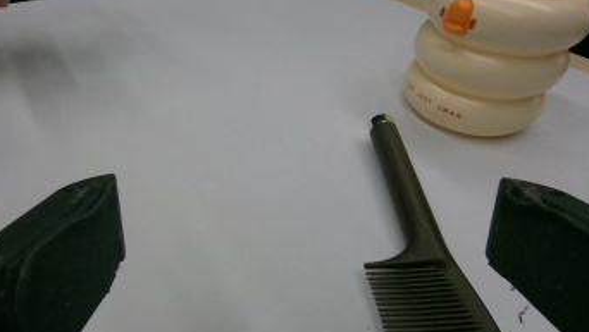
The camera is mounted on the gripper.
- Is the point at x=30, y=205 at a shallower depth than the point at x=326, y=26?
= Yes.
- Guess how far the point at x=164, y=188 is from the lens. (in millimeters) Leave out the unit.
= 231
- In terms of distance to the camera, which is greater: the point at x=276, y=166 or the point at x=121, y=277?
= point at x=276, y=166
- Using depth, how far is the point at x=121, y=277 from the point at x=431, y=143 in millimeters? Leave out the unit.
= 224
- What's the range from the camera to the point at x=431, y=143 in millimeters? Leave out the unit.
= 282
- Distance of the point at x=403, y=236 from the lens in millimeters? Leave out the unit.
= 211
